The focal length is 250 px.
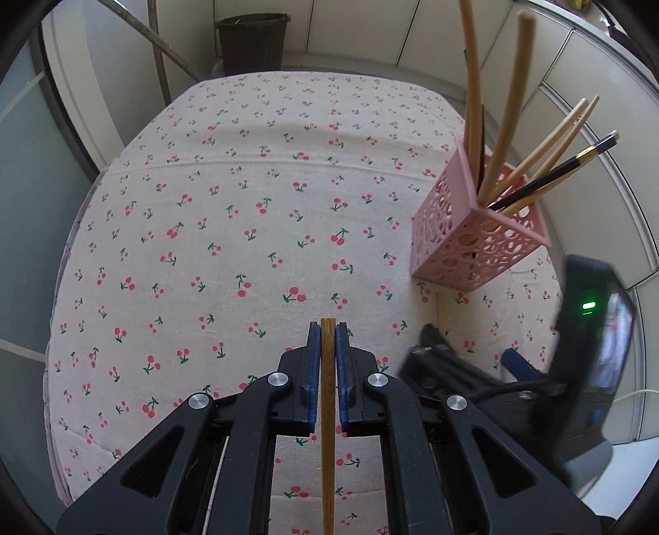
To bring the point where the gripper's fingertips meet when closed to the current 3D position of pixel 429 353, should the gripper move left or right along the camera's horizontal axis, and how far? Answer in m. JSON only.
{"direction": "right", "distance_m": 0.059}

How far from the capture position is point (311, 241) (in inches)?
8.54

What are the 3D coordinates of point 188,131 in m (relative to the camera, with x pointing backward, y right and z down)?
(-0.258, -0.182, -0.178)

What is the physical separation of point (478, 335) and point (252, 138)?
31.9cm

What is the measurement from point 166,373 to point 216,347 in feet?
0.164

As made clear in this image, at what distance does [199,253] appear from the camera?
0.648ft

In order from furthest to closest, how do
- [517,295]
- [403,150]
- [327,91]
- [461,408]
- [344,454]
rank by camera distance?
[327,91], [403,150], [517,295], [344,454], [461,408]

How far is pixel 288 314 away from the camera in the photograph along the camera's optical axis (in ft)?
0.621

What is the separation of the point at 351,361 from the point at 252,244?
0.489 feet

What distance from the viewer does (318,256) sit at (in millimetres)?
212

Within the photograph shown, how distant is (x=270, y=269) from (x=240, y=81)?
0.351 meters

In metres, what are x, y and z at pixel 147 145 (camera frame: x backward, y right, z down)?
(-0.247, -0.244, -0.166)

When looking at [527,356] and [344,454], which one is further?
[527,356]

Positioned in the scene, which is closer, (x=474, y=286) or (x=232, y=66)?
(x=474, y=286)

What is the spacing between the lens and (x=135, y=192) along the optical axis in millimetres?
213

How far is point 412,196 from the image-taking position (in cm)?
25.8

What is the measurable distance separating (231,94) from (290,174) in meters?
0.207

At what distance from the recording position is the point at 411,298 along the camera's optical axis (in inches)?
8.22

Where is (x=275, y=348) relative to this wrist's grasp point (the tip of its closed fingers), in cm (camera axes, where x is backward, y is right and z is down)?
(-4.7, -3.9, 2.4)

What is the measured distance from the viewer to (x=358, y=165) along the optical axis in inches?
10.41

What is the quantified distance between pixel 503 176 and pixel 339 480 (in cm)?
27.4

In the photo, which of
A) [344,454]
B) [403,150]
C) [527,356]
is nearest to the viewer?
[344,454]

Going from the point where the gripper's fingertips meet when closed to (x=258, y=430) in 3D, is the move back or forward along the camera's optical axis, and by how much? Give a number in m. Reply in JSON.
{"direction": "back", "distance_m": 0.076}

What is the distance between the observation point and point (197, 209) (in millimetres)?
215

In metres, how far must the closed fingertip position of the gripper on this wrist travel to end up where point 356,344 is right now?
0.064

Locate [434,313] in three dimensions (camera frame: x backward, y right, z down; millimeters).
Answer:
(-206, 92, 39)
